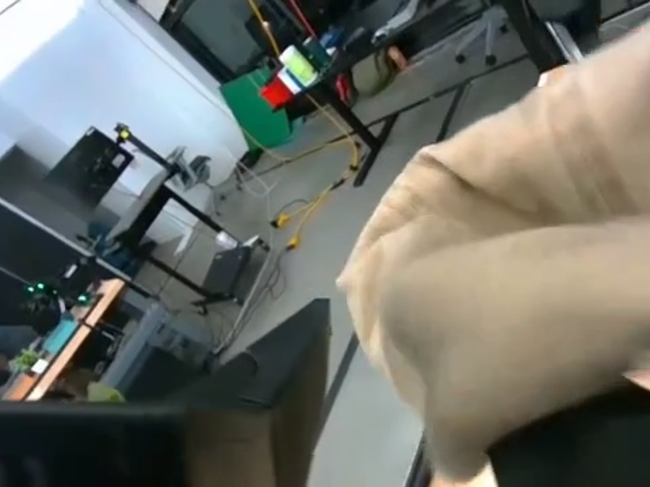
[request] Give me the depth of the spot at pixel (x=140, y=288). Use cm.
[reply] 296.8 cm
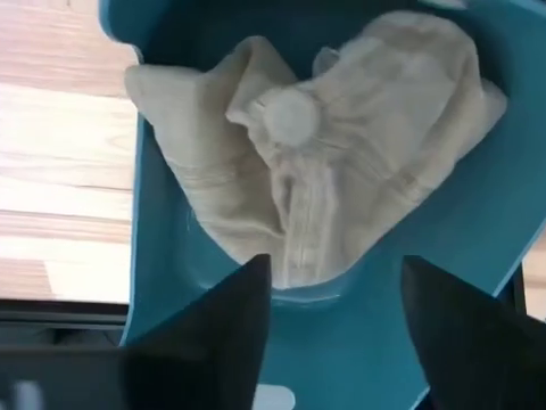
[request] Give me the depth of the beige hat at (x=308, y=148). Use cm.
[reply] 14.9 cm
